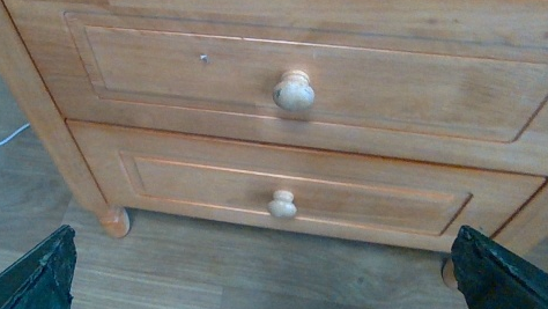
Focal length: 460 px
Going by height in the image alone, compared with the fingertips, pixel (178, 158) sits higher.
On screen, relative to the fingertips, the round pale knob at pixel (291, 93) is higher.
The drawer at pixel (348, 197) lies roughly 0.311 m from the fingertips.
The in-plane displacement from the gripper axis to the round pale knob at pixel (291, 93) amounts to 0.036 m to the right and 0.046 m down.
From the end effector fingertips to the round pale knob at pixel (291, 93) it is 0.183 m.
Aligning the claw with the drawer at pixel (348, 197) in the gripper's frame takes 0.103 m to the right and 0.173 m down.
